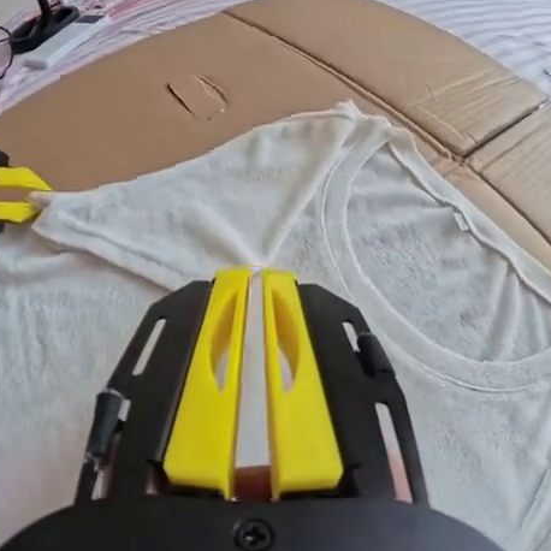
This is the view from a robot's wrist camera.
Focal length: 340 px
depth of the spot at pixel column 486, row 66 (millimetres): 451
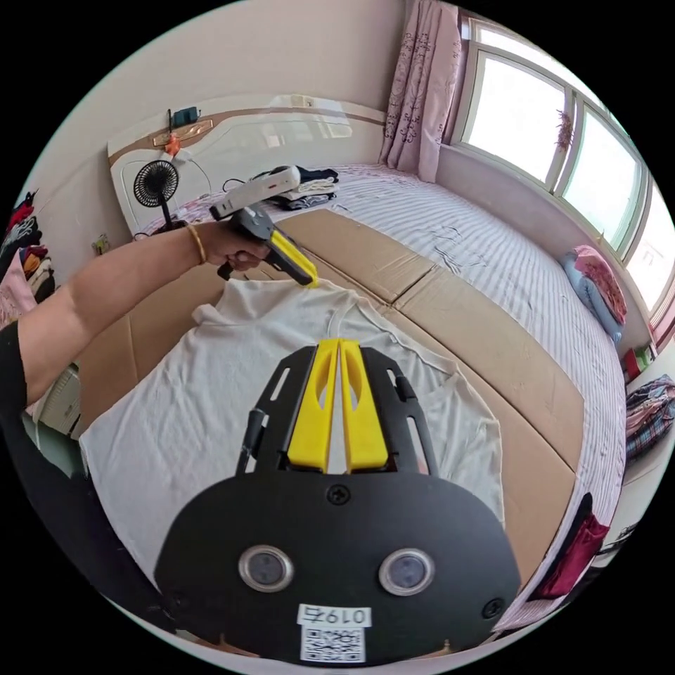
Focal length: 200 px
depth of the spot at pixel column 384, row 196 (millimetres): 1041
